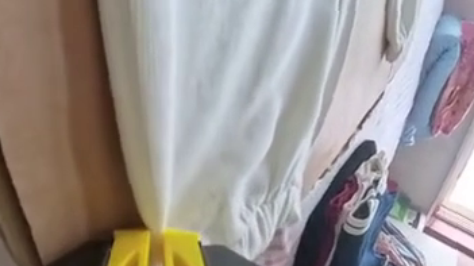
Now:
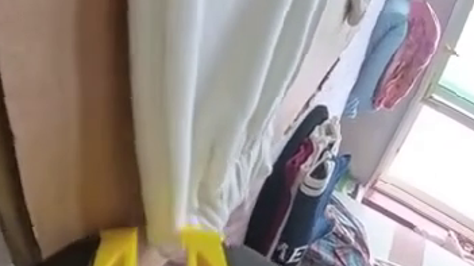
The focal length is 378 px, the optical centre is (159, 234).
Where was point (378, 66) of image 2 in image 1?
[433, 92]
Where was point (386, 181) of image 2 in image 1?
[449, 209]
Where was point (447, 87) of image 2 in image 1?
out of view
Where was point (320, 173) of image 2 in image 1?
[363, 211]
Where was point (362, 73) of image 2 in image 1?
[417, 100]
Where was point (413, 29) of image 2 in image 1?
[466, 50]
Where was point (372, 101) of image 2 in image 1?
[429, 128]
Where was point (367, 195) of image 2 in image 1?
[430, 223]
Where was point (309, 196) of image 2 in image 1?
[353, 235]
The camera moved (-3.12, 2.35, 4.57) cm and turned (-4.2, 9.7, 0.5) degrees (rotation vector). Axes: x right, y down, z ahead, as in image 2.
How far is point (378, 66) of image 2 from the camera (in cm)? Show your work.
In image 1: (433, 92)
Lens distortion: too large to triangulate
Estimated depth ~ 176.9 cm
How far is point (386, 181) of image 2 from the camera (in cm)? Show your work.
In image 1: (449, 209)
Lens distortion: too large to triangulate
Estimated depth ~ 305.7 cm
